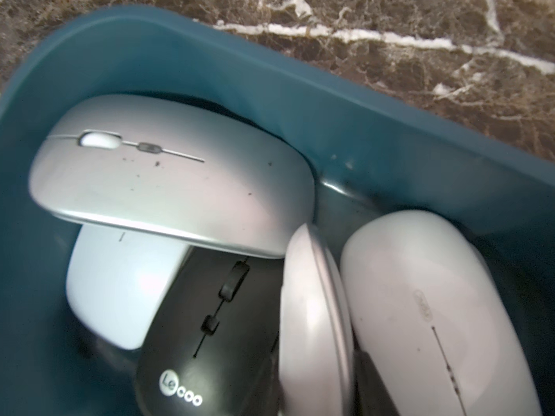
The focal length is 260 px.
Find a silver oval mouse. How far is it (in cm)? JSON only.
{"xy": [150, 164], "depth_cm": 10.0}
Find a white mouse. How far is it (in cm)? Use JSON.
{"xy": [124, 265], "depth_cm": 12.5}
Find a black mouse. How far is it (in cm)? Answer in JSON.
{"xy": [210, 340], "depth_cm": 11.1}
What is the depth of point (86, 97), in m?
0.110
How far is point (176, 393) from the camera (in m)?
0.109
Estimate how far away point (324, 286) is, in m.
0.083
